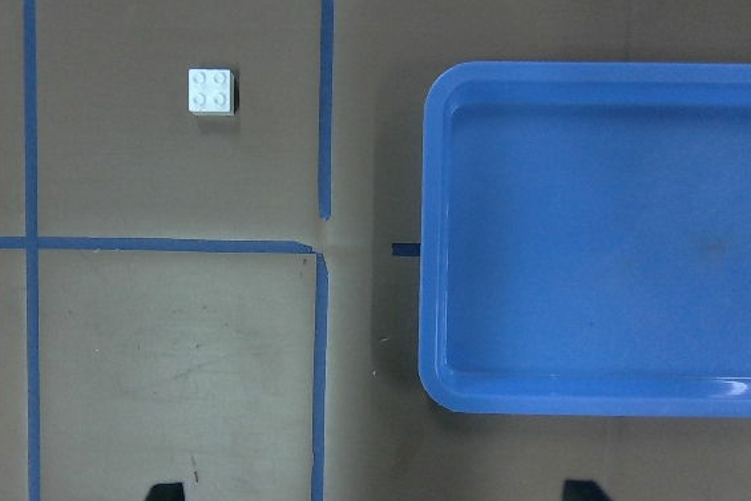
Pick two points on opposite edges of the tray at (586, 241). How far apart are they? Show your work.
Actual size: about 26.5 cm
Edges: (584, 63), (584, 413)
Size in the image = 413 - 63 = 350 px
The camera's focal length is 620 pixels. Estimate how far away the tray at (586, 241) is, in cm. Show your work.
Distance = focal length * actual size / size in the image = 620 * 26.5 / 350 = 46.9 cm
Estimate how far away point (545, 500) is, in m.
0.512
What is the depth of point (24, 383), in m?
0.520
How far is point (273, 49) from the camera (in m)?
0.494
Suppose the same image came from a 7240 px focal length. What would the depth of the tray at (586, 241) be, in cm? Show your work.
Distance = focal length * actual size / size in the image = 7240 * 26.5 / 350 = 548.2 cm
